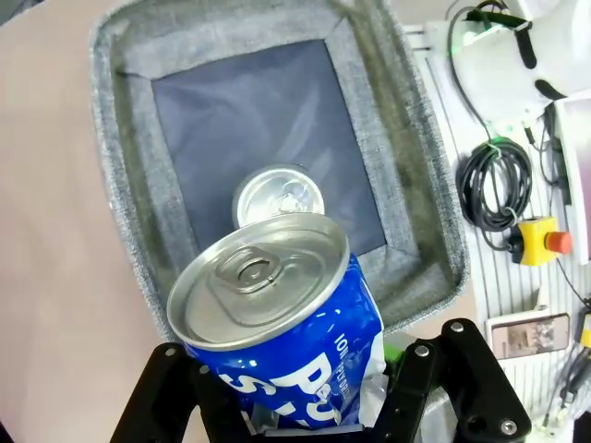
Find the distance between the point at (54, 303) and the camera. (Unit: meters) Approx. 0.25 meters
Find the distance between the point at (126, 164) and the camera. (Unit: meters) Approx. 0.20 meters
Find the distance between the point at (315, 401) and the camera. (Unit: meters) Approx. 0.09 meters
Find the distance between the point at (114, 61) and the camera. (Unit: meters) Approx. 0.20 meters
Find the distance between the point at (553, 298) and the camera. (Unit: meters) Approx. 0.53 meters
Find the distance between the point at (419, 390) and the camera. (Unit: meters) Approx. 0.08 meters
